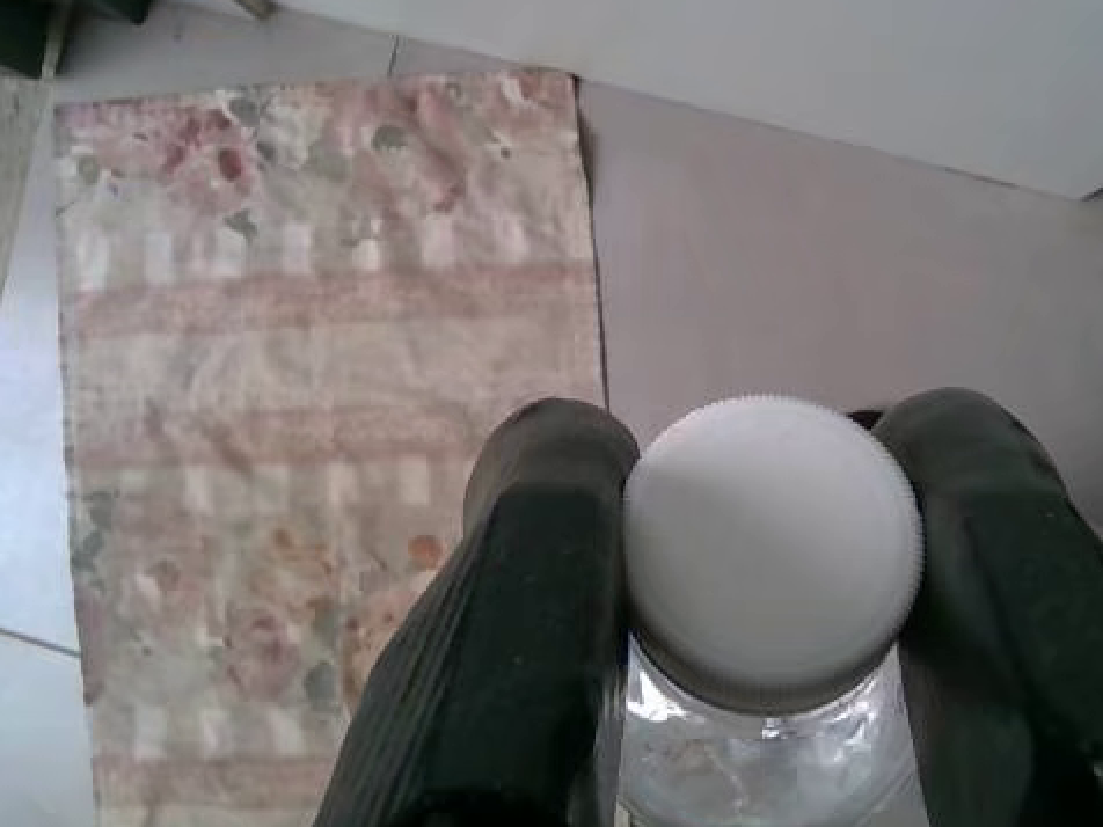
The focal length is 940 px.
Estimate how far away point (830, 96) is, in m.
0.54
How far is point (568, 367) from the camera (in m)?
0.65
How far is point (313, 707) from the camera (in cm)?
67.6
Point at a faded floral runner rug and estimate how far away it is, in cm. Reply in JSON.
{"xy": [323, 279], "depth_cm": 66.7}
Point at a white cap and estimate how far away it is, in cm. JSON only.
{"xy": [770, 515], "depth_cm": 7.8}
